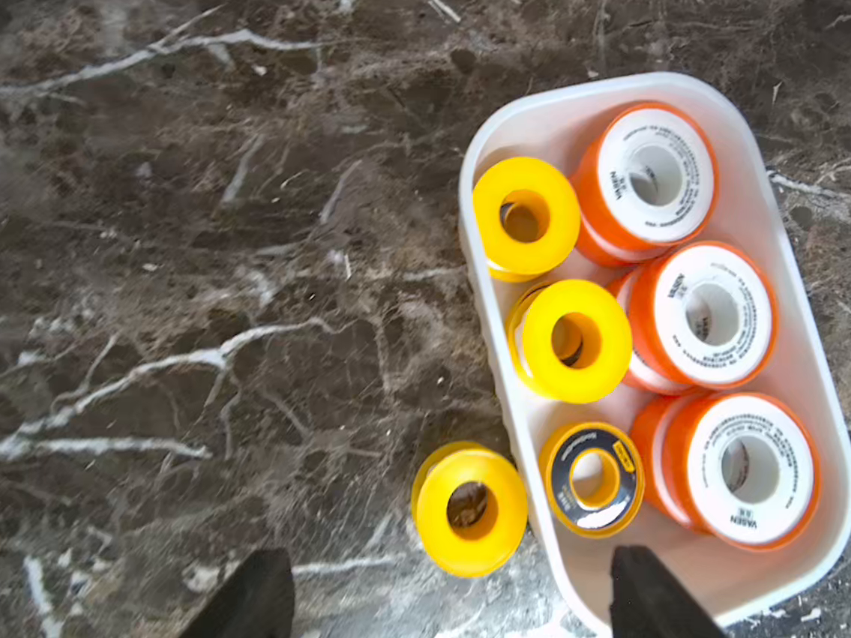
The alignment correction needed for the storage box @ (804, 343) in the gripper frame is 18 centimeters right and 5 centimeters down.
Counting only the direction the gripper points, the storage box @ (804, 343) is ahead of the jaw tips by 16 centimeters.
